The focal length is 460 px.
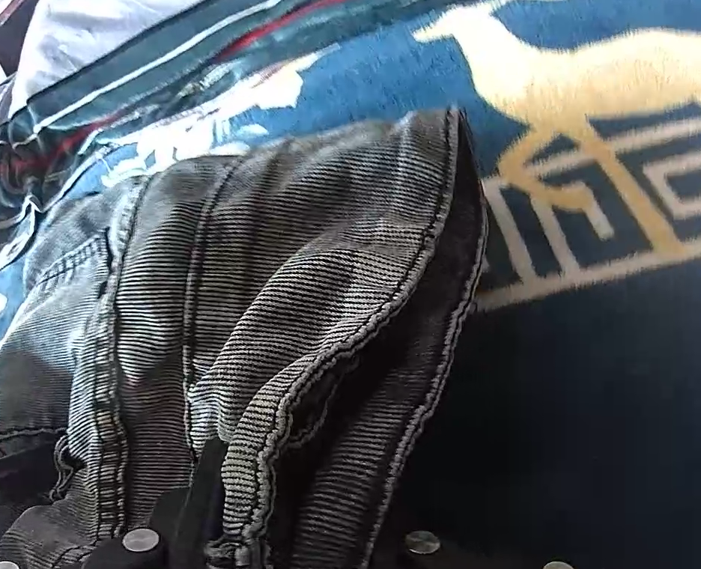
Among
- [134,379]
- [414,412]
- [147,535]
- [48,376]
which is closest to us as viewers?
[147,535]

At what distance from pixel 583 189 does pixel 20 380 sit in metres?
0.24

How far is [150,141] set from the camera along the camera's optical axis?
14.23 inches

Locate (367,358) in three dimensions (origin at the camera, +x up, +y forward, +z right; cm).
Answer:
(-1.6, 10.0, 0.4)

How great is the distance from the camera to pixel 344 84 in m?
0.27

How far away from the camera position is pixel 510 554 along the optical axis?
0.10m

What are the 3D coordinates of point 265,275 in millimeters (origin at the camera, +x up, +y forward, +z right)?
(3, 126, -23)

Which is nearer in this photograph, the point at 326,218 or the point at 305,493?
the point at 305,493

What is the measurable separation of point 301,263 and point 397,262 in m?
0.02

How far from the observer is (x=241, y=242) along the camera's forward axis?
5.08 inches

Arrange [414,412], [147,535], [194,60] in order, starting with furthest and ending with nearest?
[194,60] → [414,412] → [147,535]

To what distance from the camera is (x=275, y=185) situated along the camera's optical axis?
13.4cm

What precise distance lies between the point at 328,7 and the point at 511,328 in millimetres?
296

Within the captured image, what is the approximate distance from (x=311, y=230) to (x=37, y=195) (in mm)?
444

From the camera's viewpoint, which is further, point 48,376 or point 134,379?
point 48,376

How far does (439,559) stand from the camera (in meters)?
0.07

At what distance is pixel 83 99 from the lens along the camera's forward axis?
1.342ft

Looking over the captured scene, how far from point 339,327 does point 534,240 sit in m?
0.10

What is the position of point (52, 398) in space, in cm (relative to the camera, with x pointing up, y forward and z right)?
(-4.6, 16.0, -12.4)

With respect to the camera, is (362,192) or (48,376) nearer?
(362,192)

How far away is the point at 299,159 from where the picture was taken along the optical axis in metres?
0.14

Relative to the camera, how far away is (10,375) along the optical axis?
158mm

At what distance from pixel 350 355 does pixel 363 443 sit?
1.8cm
